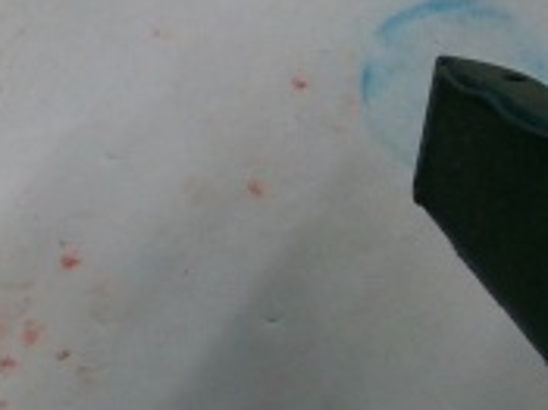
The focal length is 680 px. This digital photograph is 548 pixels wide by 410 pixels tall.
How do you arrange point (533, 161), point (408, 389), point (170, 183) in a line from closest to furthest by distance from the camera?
point (533, 161) → point (408, 389) → point (170, 183)

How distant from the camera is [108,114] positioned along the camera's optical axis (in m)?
0.168

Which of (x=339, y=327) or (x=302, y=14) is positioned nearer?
(x=339, y=327)

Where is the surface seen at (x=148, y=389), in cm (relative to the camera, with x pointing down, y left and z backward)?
(3.8, 2.6, -14.1)

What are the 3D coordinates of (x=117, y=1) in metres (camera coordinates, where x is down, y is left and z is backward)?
(-0.057, 0.043, -0.182)

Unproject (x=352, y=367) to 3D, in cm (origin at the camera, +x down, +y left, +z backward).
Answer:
(3.1, -1.4, -14.0)

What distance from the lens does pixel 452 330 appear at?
0.141 meters

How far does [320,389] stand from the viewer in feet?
0.455

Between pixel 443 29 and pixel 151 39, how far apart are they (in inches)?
2.84

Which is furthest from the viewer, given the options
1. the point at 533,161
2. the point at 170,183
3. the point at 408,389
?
the point at 170,183

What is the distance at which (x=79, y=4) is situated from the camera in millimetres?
183

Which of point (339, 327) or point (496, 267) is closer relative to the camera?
point (496, 267)

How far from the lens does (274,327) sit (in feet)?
0.472

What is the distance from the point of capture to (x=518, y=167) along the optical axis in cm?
9.3

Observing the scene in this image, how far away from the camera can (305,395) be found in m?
0.138

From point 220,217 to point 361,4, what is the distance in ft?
0.216

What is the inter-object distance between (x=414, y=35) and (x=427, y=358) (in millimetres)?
75

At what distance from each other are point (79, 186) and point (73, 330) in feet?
0.114

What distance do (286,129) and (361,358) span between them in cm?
5.3

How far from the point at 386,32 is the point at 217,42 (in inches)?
1.63

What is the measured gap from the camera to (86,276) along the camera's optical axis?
151mm

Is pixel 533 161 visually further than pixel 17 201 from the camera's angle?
No

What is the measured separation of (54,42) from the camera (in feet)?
0.585
